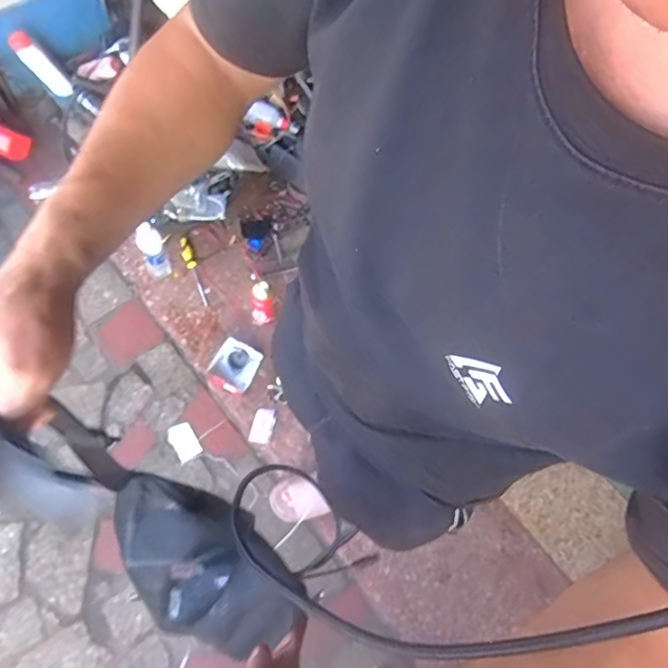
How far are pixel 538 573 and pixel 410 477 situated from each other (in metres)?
1.049

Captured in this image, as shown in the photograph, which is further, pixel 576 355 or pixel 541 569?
pixel 541 569

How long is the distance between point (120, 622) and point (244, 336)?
2.494 ft

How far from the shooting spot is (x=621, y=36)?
16.7cm

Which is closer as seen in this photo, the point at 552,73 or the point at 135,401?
the point at 552,73

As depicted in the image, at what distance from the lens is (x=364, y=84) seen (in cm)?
25.6

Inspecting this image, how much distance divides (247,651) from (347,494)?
8.05 inches

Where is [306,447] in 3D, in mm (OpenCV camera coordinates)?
(-75, 304, 1395)

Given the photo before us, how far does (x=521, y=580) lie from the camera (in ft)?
4.309

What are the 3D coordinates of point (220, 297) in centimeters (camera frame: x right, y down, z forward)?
(-33.6, -10.8, 154.2)

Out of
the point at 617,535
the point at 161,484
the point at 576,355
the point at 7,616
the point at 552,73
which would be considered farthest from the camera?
the point at 617,535

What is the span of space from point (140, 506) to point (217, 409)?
84.4cm

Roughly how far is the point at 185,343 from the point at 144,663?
0.780 meters

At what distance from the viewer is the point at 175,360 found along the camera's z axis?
4.780ft

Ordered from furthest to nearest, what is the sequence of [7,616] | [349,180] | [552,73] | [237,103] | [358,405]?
1. [7,616]
2. [358,405]
3. [237,103]
4. [349,180]
5. [552,73]

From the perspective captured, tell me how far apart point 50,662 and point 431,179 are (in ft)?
4.672

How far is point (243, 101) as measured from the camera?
0.397 m

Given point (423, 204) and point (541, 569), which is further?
point (541, 569)

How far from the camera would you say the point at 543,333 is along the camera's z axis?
218mm

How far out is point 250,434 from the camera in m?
1.384

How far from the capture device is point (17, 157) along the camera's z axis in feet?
5.461

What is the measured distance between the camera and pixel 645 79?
166 mm

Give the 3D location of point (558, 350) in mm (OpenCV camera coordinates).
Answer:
(93, 7, 216)
